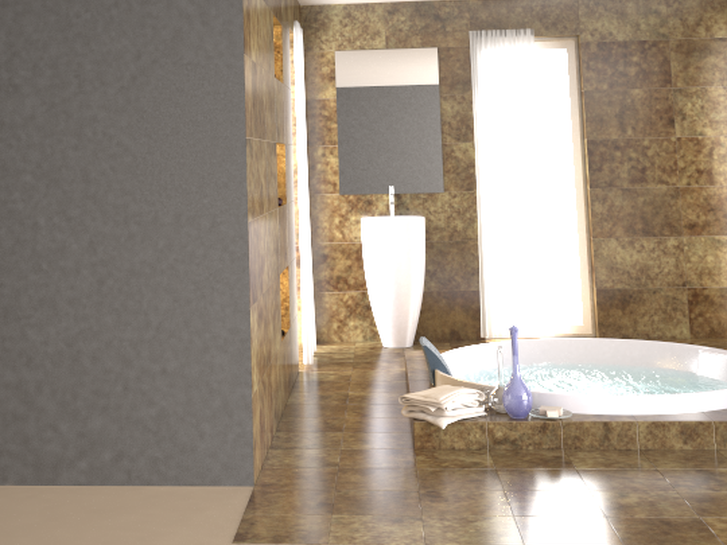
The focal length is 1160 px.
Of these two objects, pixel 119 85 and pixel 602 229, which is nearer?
pixel 119 85

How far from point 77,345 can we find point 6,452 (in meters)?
0.54

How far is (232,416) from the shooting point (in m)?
5.05

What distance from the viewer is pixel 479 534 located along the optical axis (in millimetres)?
4456

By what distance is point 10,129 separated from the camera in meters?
4.95

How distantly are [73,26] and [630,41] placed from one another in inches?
196

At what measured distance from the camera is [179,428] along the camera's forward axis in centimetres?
506

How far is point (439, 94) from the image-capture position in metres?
8.70

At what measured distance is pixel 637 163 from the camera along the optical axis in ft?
28.6

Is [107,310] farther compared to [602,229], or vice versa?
[602,229]

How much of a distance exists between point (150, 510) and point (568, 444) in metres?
1.98

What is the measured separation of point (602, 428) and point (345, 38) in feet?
13.2

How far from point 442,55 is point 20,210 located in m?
4.43

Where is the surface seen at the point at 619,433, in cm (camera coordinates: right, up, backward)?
(114, -69, -565)

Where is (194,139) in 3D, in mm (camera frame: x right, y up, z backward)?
(-718, 556, -4944)

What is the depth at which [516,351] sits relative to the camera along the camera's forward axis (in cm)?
570

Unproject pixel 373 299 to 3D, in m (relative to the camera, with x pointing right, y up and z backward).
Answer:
(0.07, -0.18, -8.52)

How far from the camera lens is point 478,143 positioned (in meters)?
8.69

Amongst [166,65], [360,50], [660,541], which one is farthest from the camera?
[360,50]

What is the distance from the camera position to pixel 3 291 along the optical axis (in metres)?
5.02

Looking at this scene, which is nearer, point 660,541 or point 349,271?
point 660,541

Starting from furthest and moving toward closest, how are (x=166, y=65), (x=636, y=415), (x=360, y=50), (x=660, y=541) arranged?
(x=360, y=50) → (x=636, y=415) → (x=166, y=65) → (x=660, y=541)

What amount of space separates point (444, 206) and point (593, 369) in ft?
6.62
